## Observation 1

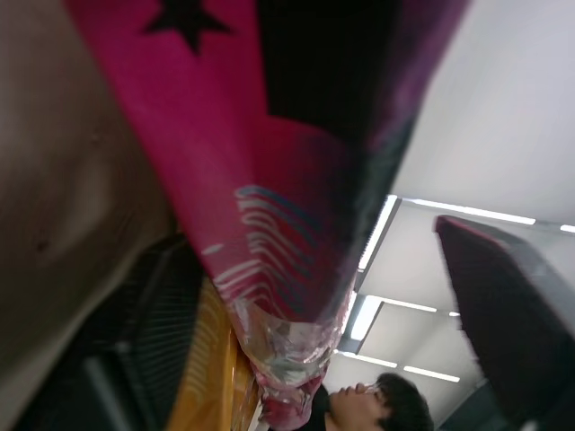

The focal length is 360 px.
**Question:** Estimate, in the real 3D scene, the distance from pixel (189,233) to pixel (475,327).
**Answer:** The segment joining pixel (189,233) and pixel (475,327) has a length of 6.8 centimetres.

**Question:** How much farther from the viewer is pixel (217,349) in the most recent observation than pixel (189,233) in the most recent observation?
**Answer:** The offset in depth of pixel (217,349) in the most recent observation relative to pixel (189,233) in the most recent observation is 3.9 centimetres.

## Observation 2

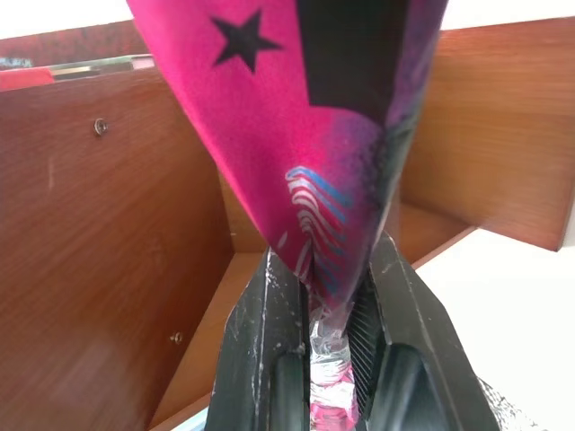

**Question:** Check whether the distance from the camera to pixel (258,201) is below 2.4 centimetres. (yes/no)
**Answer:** no

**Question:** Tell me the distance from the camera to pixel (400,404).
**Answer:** The distance from the camera to pixel (400,404) is 6.3 centimetres.

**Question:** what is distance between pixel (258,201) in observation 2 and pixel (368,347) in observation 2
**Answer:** The distance from pixel (258,201) in observation 2 to pixel (368,347) in observation 2 is 3.4 centimetres.

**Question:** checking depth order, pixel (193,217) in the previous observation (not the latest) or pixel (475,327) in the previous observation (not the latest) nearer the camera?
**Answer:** Checking pixel (193,217) in the previous observation (not the latest) against pixel (475,327) in the previous observation (not the latest), the one with less depth is pixel (193,217) in the previous observation (not the latest).

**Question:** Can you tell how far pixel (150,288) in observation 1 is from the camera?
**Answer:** The depth of pixel (150,288) in observation 1 is 6.8 centimetres.

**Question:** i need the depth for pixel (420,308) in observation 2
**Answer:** From where the picture was taken, pixel (420,308) in observation 2 is about 6.5 centimetres away.

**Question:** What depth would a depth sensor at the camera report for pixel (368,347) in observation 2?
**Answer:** Seen from the camera, pixel (368,347) in observation 2 lies at a depth of 6.6 centimetres.

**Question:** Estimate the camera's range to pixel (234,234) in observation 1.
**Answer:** The distance between the lens and pixel (234,234) in observation 1 is 6.2 centimetres.

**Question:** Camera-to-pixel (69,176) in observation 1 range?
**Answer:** The camera is separated from pixel (69,176) in observation 1 by 7.0 centimetres.

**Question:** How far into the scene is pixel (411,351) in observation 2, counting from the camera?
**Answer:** The camera is separated from pixel (411,351) in observation 2 by 5.9 centimetres.

